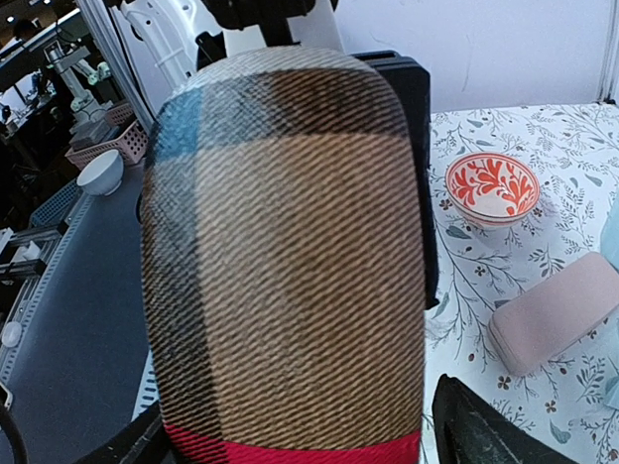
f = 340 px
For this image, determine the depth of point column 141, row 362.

36 centimeters.

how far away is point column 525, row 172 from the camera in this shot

35 centimeters.

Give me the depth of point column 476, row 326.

30 centimeters.

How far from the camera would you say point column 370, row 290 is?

6 centimeters.

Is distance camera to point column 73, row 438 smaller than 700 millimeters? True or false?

True.

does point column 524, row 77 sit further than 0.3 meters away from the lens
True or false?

True.

